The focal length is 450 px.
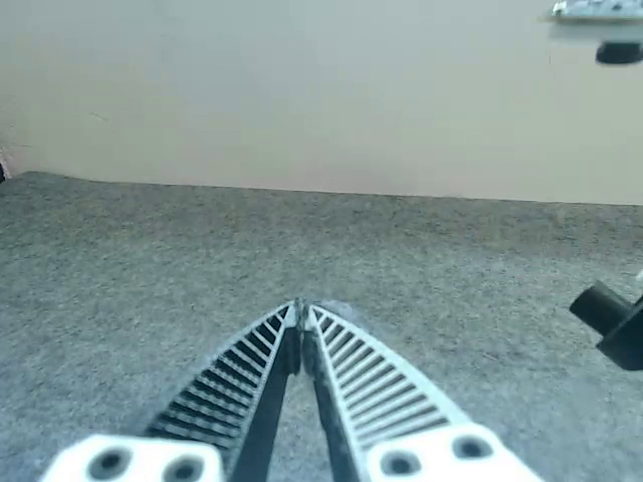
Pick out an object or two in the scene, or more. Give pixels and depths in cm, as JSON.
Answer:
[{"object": "carpet", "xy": [151, 261], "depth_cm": 38.6}]

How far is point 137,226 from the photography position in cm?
43.7

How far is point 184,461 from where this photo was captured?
0.236ft

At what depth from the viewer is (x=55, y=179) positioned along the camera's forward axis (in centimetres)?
53.6

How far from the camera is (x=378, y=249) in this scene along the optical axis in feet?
1.269

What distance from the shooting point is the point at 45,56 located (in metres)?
0.464

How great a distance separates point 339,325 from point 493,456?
0.052 m

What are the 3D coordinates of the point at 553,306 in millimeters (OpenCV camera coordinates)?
(161, 46, 317)

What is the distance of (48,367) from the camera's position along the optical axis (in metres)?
0.290

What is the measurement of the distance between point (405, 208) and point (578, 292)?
6.73 inches

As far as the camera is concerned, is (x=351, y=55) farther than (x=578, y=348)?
Yes

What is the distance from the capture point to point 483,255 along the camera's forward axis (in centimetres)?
37.4

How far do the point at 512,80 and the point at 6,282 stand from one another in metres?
0.458

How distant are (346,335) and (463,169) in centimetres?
37.4

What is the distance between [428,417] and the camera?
0.265ft

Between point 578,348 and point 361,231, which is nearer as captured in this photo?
point 578,348

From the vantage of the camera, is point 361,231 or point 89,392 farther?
point 361,231

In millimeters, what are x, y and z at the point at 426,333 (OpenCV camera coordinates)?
(69, 61, 299)
